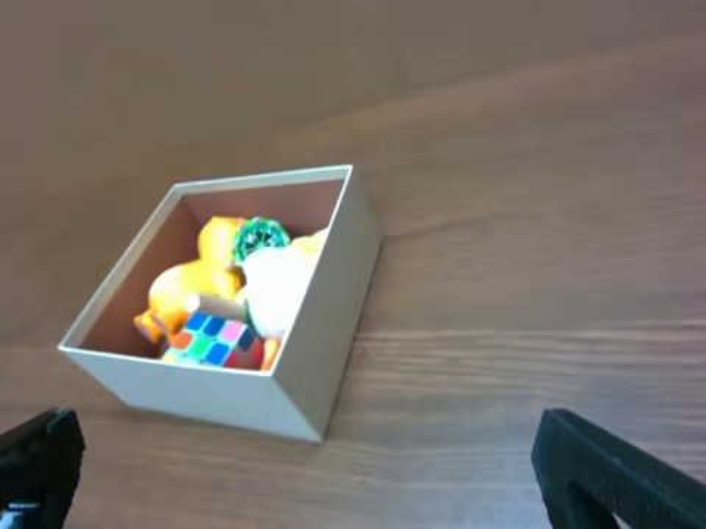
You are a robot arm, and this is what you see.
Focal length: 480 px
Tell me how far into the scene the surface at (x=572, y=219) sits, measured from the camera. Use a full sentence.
The surface at (x=572, y=219) has a depth from the camera of 401 millimeters.
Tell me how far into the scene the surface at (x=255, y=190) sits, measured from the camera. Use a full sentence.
The surface at (x=255, y=190) has a depth from the camera of 430 millimeters.
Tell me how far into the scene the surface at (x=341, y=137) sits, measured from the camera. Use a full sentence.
The surface at (x=341, y=137) has a depth from the camera of 603 millimeters.
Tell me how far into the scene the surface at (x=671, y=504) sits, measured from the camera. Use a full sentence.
The surface at (x=671, y=504) has a depth from the camera of 65 millimeters.
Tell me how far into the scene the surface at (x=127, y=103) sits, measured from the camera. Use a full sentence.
The surface at (x=127, y=103) has a depth from the camera of 690 millimeters.
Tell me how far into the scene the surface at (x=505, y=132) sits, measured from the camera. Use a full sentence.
The surface at (x=505, y=132) has a depth from the camera of 508 millimeters.
